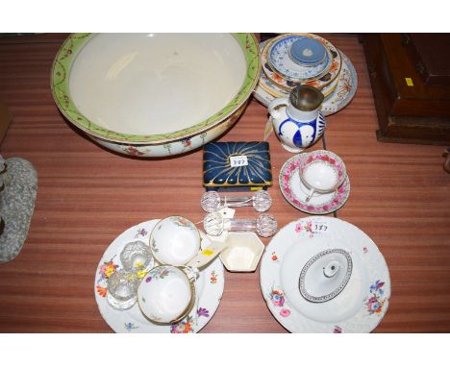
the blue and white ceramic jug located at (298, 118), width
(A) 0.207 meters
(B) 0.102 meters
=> (B) 0.102 meters
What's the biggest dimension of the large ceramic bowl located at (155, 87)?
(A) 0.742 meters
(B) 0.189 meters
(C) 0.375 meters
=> (C) 0.375 meters
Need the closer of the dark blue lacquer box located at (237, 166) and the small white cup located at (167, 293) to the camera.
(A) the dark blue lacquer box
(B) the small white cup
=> (B) the small white cup
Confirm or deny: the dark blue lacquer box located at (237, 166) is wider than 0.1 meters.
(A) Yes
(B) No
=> (A) Yes
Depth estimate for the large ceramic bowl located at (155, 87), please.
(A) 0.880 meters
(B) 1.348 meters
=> (A) 0.880 meters
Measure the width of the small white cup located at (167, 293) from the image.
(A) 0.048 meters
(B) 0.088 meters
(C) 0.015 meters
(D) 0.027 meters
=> (B) 0.088 meters
